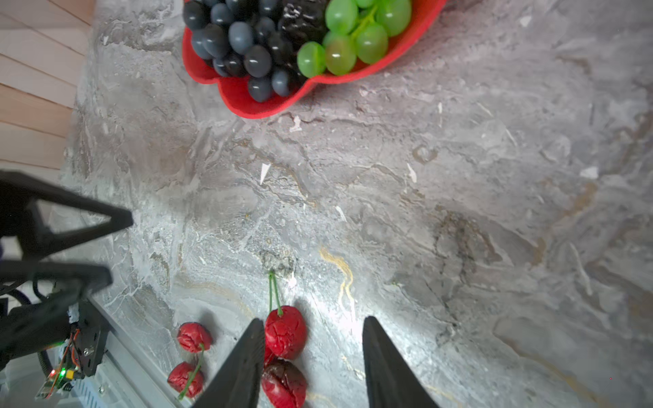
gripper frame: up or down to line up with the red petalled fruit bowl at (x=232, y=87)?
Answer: up
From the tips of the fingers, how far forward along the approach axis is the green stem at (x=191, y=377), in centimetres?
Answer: 5.4 cm
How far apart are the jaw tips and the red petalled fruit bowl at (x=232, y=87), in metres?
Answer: 0.167 m
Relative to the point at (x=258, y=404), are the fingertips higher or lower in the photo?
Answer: higher
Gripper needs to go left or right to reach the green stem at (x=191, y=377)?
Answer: left
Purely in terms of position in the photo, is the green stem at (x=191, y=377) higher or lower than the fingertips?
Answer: lower
